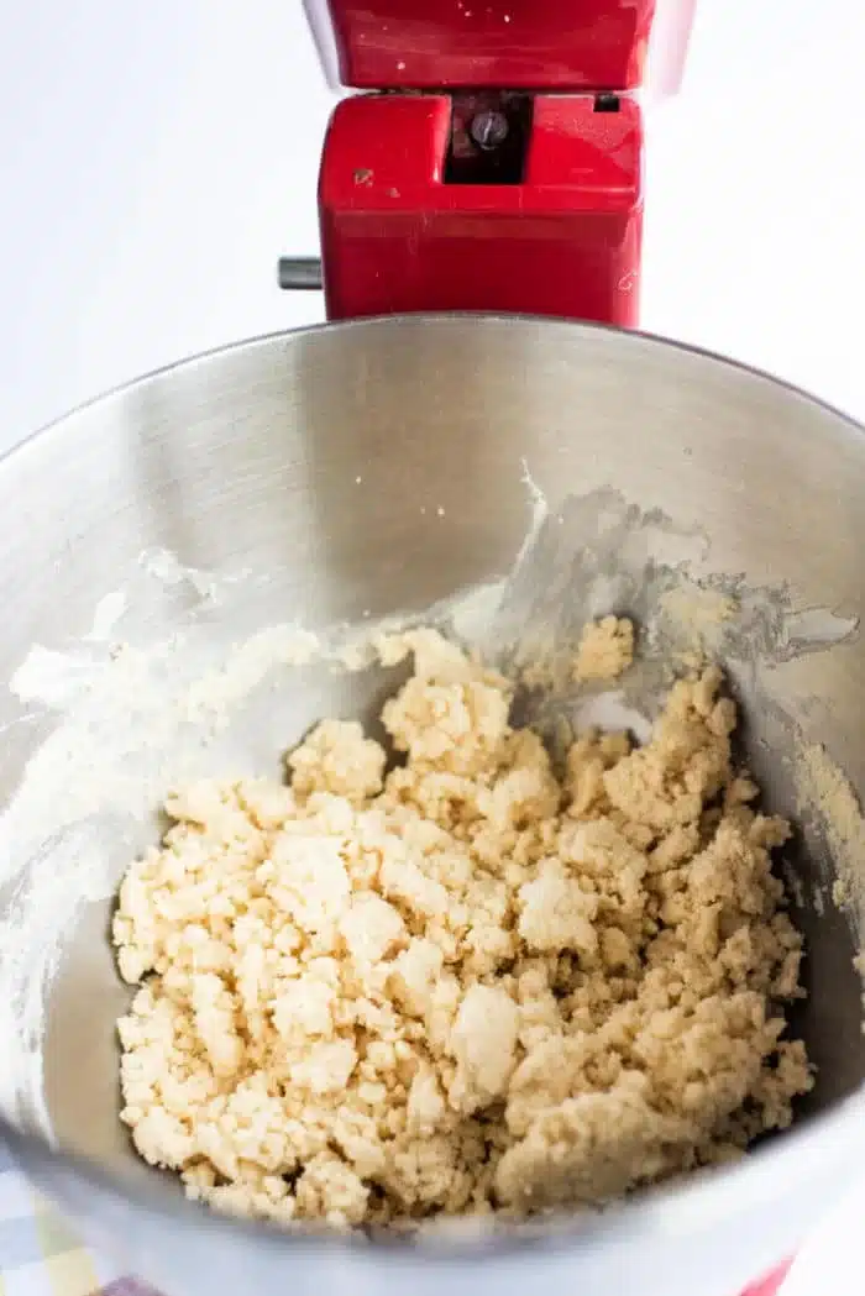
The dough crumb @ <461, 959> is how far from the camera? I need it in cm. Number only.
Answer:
53.2
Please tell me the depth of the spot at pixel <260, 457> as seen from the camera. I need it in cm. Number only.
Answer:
55.3
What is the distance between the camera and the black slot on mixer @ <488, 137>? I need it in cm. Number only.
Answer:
52.9
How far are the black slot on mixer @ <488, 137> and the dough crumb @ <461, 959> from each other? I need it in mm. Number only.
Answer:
228
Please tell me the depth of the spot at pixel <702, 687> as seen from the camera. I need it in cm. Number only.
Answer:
55.6
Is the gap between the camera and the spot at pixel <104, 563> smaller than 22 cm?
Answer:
no
